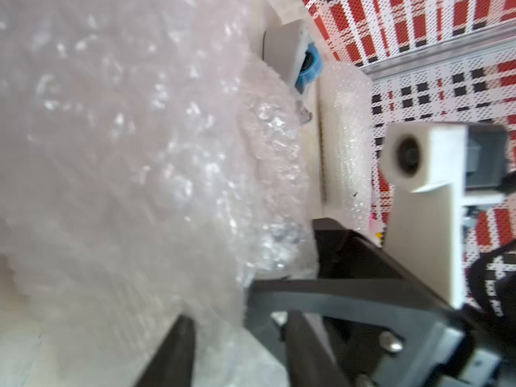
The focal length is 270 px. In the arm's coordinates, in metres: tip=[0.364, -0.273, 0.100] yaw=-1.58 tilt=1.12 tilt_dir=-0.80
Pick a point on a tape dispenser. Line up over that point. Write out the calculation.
Tape dispenser: at (287, 50)
Where the gripper would land: (103, 297)
Error right in the image ≈ 0.173 m
Error up in the image ≈ 0.225 m
Image right, in the arm's axes = (cos(yaw), sin(yaw)) = (cos(-1.58), sin(-1.58)) = (-0.009, -1.000)
Image up, in the arm's axes = (-sin(yaw), cos(yaw)) = (1.000, -0.009)
Move = error right × image right + error up × image up = 0.173 × (-0.009, -1.000) + 0.225 × (1.000, -0.009) = (0.223, -0.175) m
Goal = tip + move = (0.364, -0.273) + (0.223, -0.175) = (0.587, -0.448) m
Length of the move = √(0.223² + (-0.175)²) = 0.283 m
Lined up already (within 0.02 m)? 0.283 ≥ 0.02, so no
